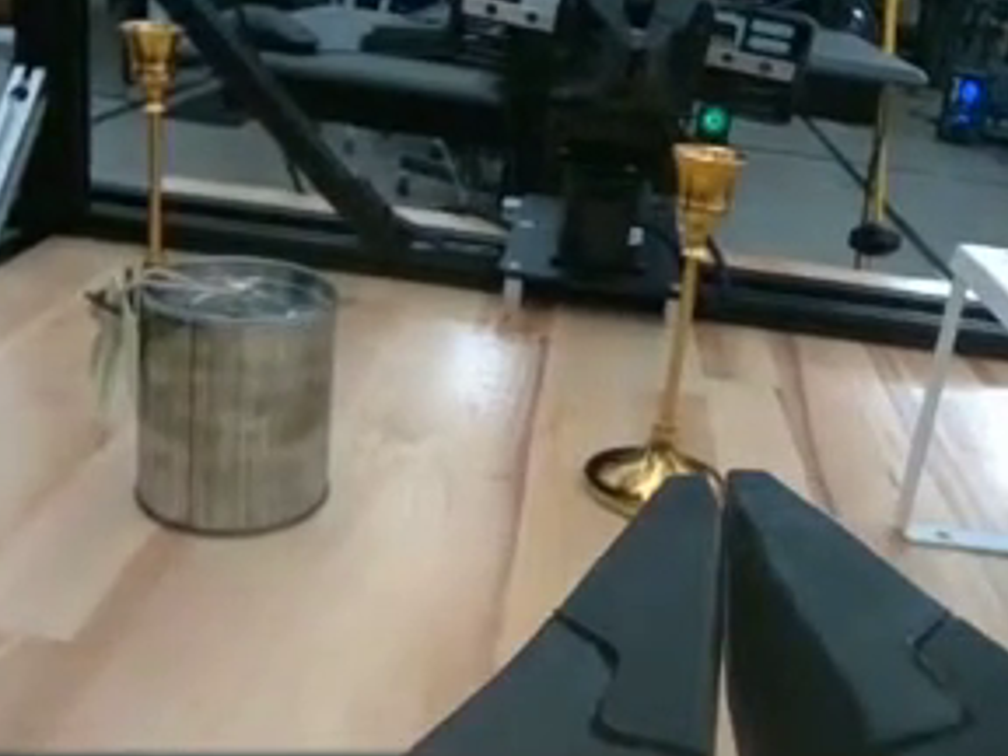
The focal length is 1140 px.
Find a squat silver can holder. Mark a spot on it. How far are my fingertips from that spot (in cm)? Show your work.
Where the fingertips would meet: pixel (724, 522), depth ≈ 10.9 cm
Squat silver can holder: pixel (239, 313), depth ≈ 42.3 cm
Ahead = object depth - fingertip depth = 42.3 - 10.9 = 31.4 cm
Right of the fingertips ≈ -15.0 cm
Down from the fingertips ≈ -2.4 cm
Straight-line distance = √(ahead² + right² + down²) = √(31.4² + (-15.0)² + (-2.4)²) = 34.9 cm
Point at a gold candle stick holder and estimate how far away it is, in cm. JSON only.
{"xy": [617, 474], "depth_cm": 52.4}
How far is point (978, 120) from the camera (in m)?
5.03
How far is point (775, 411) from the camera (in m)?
0.64
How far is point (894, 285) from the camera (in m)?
0.86
